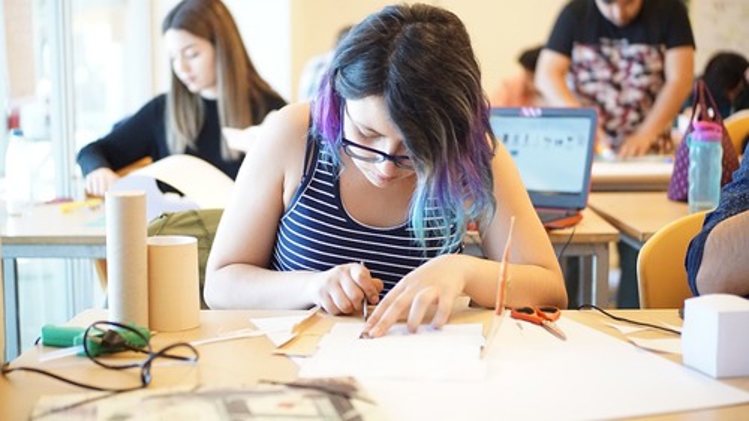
depth check: the blue water bottle beyond the paper scrap seen at (400, 354)?
Answer:
yes
What's the z-distance of the laptop from the camera? In m, please.
Answer:
approx. 3.8 m
How much more depth does point (574, 134) have than point (409, 306)? In m, please.
Answer:
approx. 1.5 m
How far into the scene is the woman's eyeglasses, counting from the camera? In m, please.
Answer:
approx. 2.4 m
In this picture, how far from the camera is the cardboard tube seen at (126, 258)? In m, please.
Answer:
approx. 2.2 m
what depth is point (655, 186) at
In m, please.
Answer:
approx. 4.5 m
How far does point (472, 105) lie from the point of view of this shot? In m, please.
Answer:
approx. 2.4 m
